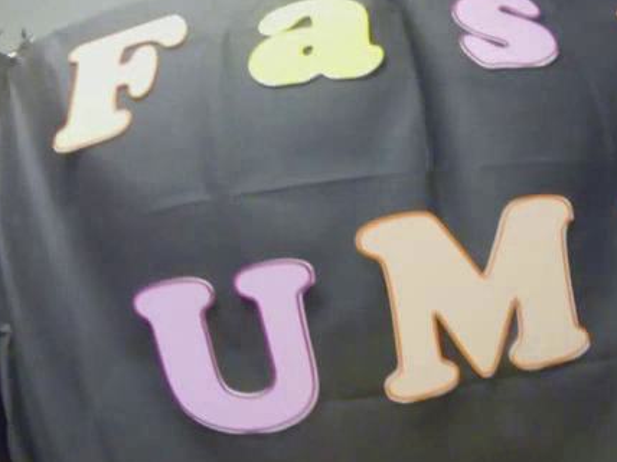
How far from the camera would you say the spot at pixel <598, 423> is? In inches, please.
About 24.5 in from the camera.

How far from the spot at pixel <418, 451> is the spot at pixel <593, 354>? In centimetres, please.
Best guess: 34.9 cm.

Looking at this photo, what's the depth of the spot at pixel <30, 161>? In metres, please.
Close to 0.821 m.

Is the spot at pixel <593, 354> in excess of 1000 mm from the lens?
No.

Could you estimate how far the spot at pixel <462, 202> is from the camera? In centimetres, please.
Around 73.8 cm.

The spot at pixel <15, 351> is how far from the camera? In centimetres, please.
Its depth is about 71.5 cm.

